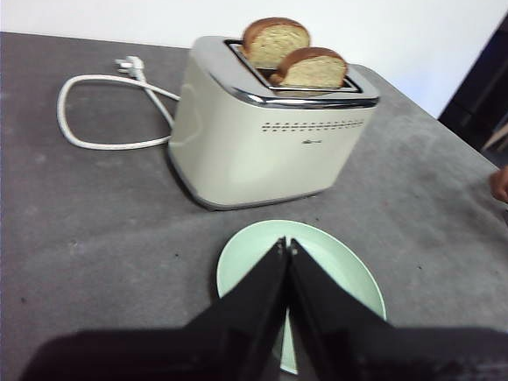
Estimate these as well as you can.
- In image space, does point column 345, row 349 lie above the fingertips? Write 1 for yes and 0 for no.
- 0
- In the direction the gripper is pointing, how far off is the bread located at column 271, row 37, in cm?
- 40.7 cm
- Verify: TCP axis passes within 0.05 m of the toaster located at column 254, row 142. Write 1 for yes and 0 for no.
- 0
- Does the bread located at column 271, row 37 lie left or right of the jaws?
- left
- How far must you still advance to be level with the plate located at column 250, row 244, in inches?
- 12.0 in
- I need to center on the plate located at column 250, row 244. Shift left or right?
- left
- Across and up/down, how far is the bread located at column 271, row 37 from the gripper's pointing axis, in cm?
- left by 1.8 cm and up by 5.5 cm
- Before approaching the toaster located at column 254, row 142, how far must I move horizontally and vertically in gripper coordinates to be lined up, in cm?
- left by 3.7 cm and down by 5.5 cm
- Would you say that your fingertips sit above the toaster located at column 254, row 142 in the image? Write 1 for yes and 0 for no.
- 0
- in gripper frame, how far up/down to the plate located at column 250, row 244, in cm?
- down by 18.0 cm
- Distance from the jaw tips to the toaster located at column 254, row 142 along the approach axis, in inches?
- 12.5 in
